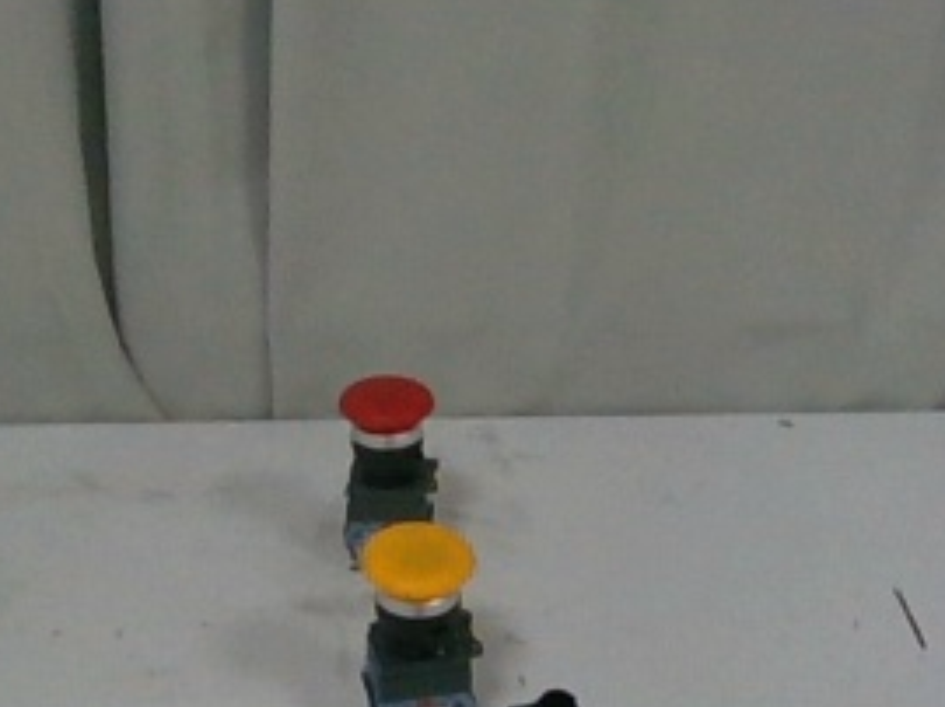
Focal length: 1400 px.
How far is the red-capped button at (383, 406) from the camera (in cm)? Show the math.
Actual span ≈ 3.6 cm
Opposite edges: (341, 406), (432, 406)
Span in the image = 432 - 341 = 91 px
Distance from the camera = focal length · actual span / span in the image = 1400 · 3.6 / 91 = 55.4 cm
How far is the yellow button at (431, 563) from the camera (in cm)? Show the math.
Actual span ≈ 3.7 cm
Opposite edges: (362, 563), (474, 563)
Span in the image = 474 - 362 = 112 px
Distance from the camera = focal length · actual span / span in the image = 1400 · 3.7 / 112 = 46.2 cm
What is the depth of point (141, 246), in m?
0.62
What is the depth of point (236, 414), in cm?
69.0
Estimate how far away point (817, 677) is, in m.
0.52
